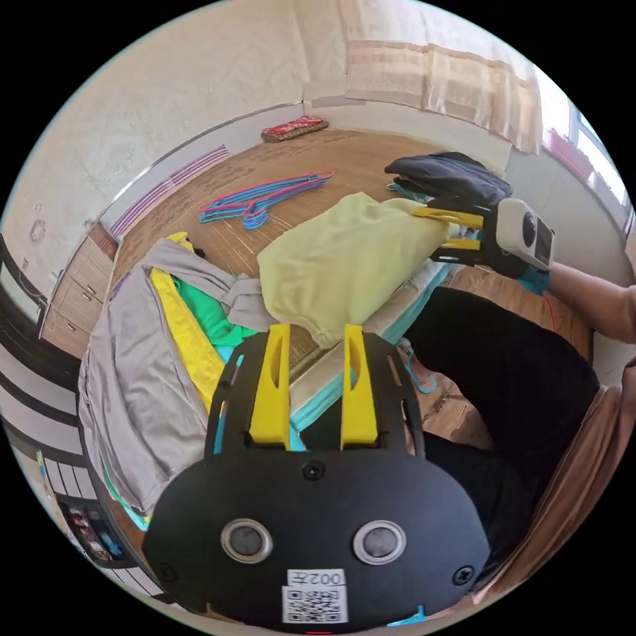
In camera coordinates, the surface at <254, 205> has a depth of 0.466 m.
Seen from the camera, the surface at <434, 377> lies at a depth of 0.720 m.
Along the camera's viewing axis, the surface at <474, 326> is 0.240 m out.
